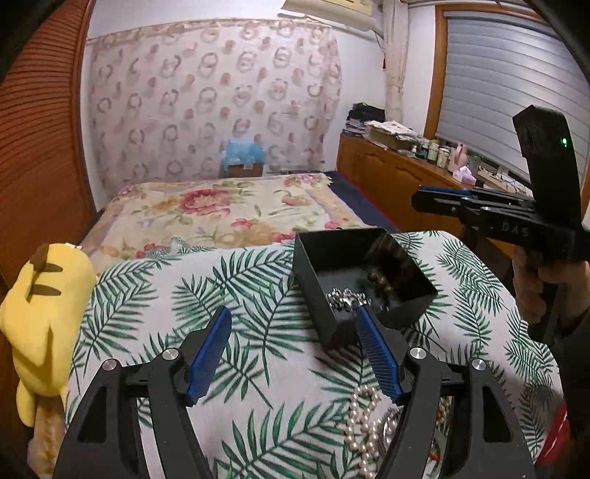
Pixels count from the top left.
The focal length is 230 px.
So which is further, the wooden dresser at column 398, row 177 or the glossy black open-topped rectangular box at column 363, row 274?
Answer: Out of the wooden dresser at column 398, row 177 and the glossy black open-topped rectangular box at column 363, row 274, the one further from the camera is the wooden dresser.
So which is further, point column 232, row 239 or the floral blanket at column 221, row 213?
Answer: Out of point column 232, row 239 and the floral blanket at column 221, row 213, the one further from the camera is the floral blanket at column 221, row 213.
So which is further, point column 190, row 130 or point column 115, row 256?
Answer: Out of point column 190, row 130 and point column 115, row 256, the one further from the camera is point column 190, row 130.
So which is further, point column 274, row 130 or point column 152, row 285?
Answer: Out of point column 274, row 130 and point column 152, row 285, the one further from the camera is point column 274, row 130.
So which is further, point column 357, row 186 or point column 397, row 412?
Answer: Out of point column 357, row 186 and point column 397, row 412, the one further from the camera is point column 357, row 186.
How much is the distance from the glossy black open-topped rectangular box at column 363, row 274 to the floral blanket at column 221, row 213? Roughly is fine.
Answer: The vector from the glossy black open-topped rectangular box at column 363, row 274 to the floral blanket at column 221, row 213 has a length of 81 cm.
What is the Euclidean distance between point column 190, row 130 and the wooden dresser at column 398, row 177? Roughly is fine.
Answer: Straight-line distance, point column 190, row 130 to the wooden dresser at column 398, row 177: 173 cm.
